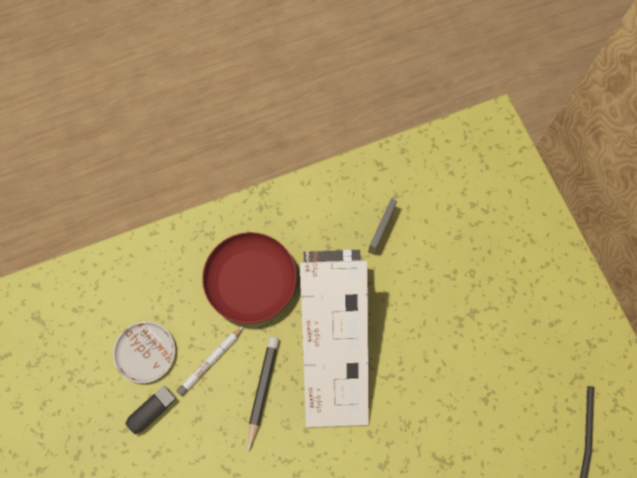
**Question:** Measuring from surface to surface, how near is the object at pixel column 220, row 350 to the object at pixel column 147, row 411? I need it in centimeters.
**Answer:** 0.4

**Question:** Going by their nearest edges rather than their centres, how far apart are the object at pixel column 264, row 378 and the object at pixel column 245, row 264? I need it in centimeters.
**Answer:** 1.6

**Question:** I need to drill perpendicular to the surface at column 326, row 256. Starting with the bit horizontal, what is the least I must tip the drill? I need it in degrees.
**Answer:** 90

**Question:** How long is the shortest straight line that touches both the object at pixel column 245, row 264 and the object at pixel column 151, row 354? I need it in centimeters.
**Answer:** 4.8

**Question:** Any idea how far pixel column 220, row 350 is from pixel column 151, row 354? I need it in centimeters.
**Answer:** 6.6

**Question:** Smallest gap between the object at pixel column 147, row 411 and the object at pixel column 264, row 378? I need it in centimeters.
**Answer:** 7.1

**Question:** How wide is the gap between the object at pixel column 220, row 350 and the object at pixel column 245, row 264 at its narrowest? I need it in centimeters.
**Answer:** 0.7

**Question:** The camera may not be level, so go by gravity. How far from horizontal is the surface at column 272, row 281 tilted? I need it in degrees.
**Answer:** 0

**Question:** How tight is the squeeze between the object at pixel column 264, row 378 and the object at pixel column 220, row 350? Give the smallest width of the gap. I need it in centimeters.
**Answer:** 2.7

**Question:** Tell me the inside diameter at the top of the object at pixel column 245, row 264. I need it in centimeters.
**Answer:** 8.7

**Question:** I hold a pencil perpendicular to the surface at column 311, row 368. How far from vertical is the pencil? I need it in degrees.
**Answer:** 35

